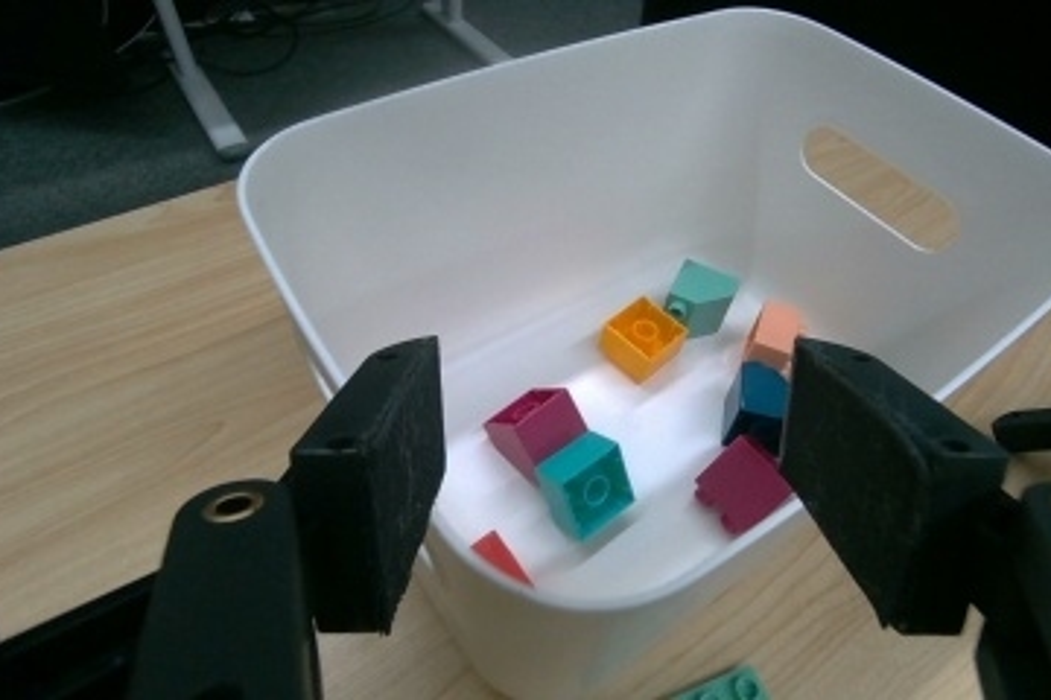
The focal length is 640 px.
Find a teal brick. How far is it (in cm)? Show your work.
Position in the image: (585, 485)
Edge pixels: (549, 512), (623, 461)
Apparent span = √((623 - 549)² + (512 - 461)²) = 90 px
Actual span ≈ 3.8 cm
Depth = focal length × actual span / apparent span = 640 × 3.8 / 90 = 27.0 cm
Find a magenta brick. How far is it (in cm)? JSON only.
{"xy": [538, 430], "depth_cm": 27.0}
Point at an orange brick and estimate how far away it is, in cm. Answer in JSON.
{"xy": [640, 333], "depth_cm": 32.9}
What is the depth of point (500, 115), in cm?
24.7
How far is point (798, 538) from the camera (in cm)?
28.9
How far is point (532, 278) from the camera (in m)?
0.326
